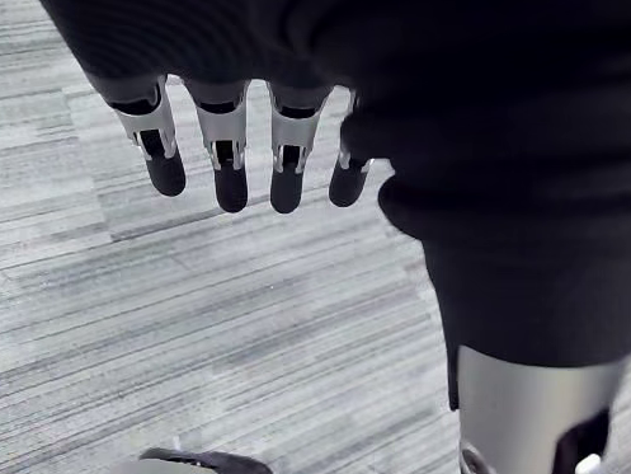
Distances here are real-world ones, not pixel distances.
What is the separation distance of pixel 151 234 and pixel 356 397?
16.07 inches

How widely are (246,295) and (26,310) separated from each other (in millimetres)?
303

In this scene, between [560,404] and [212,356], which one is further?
[212,356]

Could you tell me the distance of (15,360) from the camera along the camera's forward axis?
0.48 metres

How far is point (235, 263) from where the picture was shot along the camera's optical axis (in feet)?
2.03

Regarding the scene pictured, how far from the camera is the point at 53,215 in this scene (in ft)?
1.87

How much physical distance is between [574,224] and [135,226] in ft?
2.08

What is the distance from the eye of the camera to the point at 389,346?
24.67 inches

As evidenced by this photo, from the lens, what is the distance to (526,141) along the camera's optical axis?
0.05 m

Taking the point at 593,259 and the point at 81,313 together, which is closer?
the point at 593,259

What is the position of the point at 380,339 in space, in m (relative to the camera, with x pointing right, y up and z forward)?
(0.106, -0.171, 0.628)

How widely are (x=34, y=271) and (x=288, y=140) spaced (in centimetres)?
56.5

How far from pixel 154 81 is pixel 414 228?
0.262ft

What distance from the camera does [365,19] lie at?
0.05 meters

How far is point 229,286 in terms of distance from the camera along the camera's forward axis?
1.966 feet

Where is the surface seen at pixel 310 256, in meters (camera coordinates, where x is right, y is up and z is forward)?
(-0.010, -0.034, 0.659)

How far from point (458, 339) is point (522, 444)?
2.1 centimetres

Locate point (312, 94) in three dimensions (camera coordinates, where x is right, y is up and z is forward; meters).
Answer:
(-0.001, 0.034, 0.094)

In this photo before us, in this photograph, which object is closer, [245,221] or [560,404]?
[560,404]

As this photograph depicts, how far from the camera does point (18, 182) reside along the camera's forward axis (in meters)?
0.58

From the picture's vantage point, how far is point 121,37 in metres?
0.07
